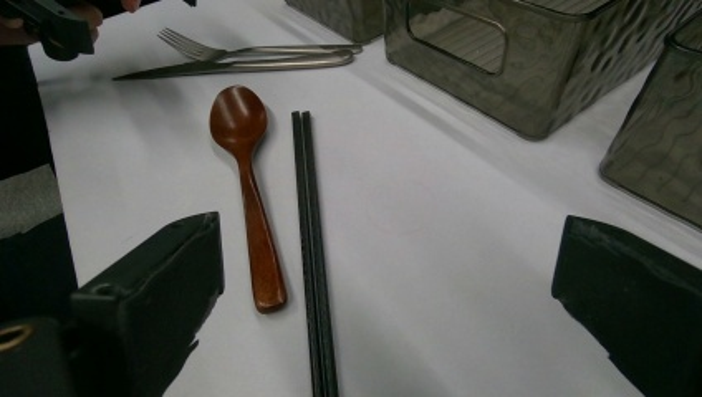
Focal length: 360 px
I'm trying to figure out if the spot at pixel column 55, row 63 or the spot at pixel column 361, row 68 is closer to the camera. Which?
the spot at pixel column 361, row 68
how far away is the spot at pixel column 161, row 290 from the camera in this shot
approximately 6.1 centimetres
What's the camera's distance to the spot at pixel column 540, row 240?
approximately 17.6 centimetres
